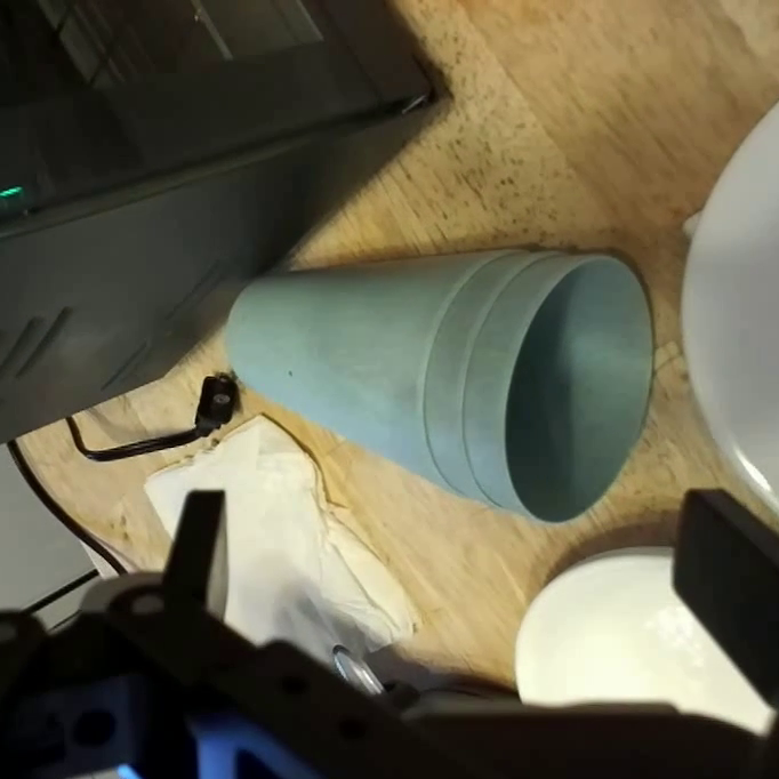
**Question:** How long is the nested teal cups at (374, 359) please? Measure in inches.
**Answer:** About 6.6in

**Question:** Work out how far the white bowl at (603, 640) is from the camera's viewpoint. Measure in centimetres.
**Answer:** About 34.5cm

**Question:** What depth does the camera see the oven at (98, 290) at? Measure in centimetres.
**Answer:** About 27.9cm

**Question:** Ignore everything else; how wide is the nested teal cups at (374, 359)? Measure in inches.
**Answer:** About 3.1in

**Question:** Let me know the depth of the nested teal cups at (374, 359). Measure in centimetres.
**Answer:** About 28.5cm

